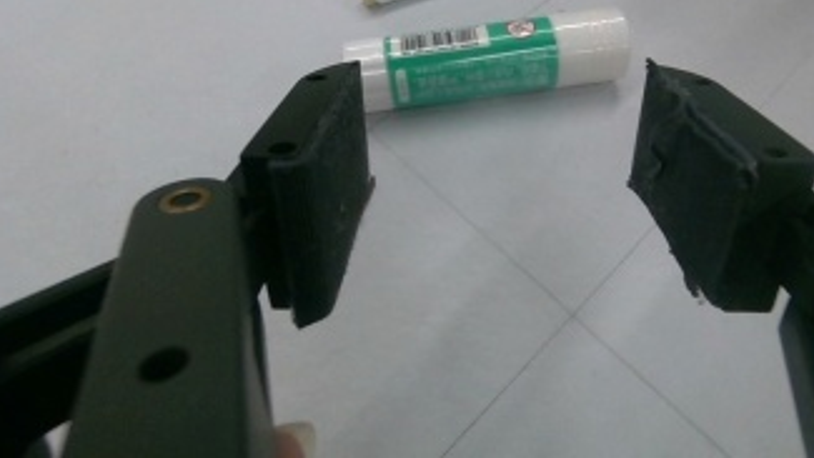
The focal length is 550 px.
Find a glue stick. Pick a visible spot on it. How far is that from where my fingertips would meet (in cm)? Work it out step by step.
Where the fingertips would meet: pixel (489, 134), depth: about 10.8 cm
Glue stick: pixel (494, 56), depth: about 17.9 cm
Forward = object depth - fingertip depth = 17.9 - 10.8 = 7.1 cm
Right of the fingertips: about 0.5 cm
Down from the fingertips: about -2.9 cm
Distance = sqrt(forward^2 + right^2 + down^2) = sqrt(7.1^2 + 0.5^2 + (-2.9)^2) = 7.7 cm
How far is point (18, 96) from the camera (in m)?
0.204
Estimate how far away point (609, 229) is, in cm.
16.8
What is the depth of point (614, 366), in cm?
14.5
